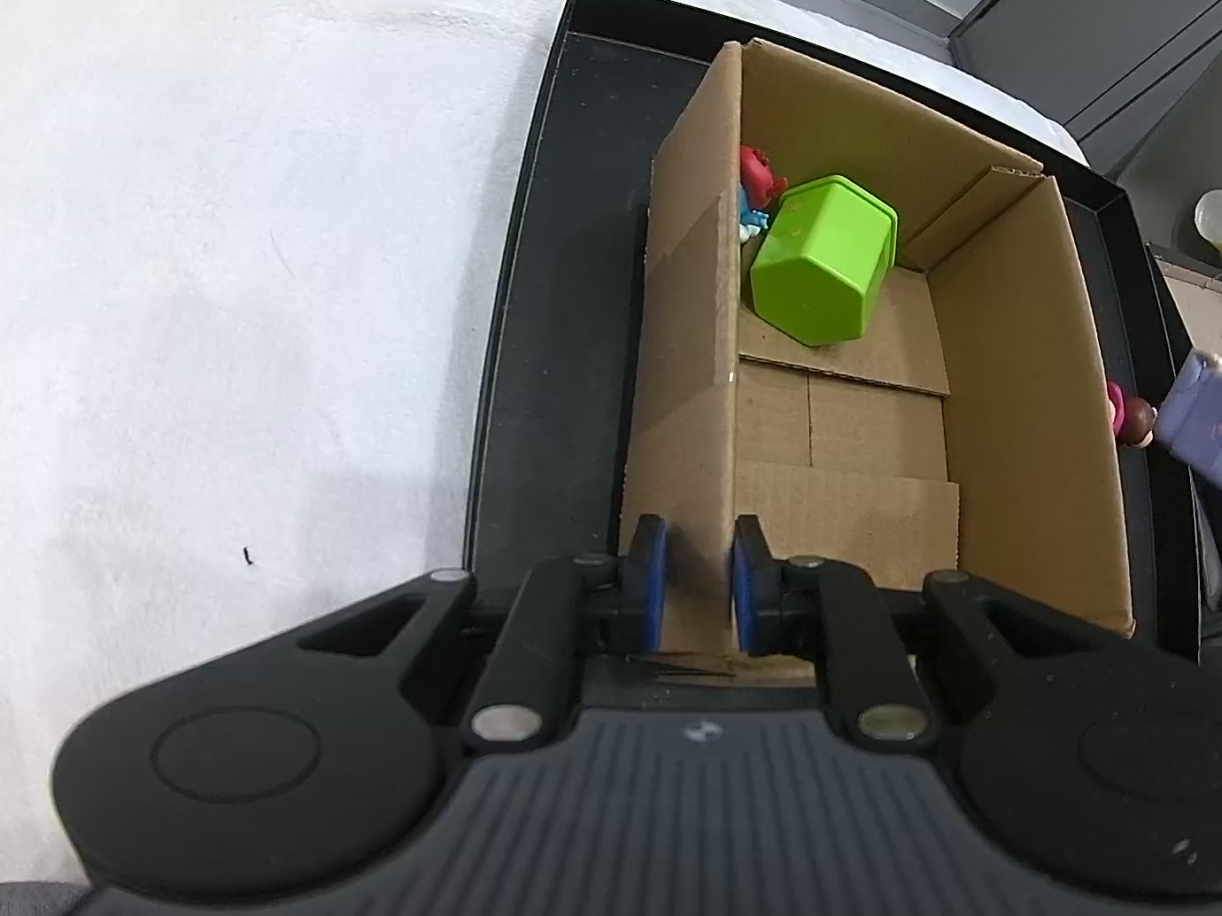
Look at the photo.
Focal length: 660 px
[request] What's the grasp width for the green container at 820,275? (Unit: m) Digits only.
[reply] 0.05
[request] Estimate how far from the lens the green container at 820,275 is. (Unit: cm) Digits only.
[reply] 24
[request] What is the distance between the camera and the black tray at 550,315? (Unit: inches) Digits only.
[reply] 10
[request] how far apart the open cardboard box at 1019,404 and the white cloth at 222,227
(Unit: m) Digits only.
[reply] 0.34
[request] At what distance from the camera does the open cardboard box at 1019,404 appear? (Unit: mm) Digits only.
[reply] 256
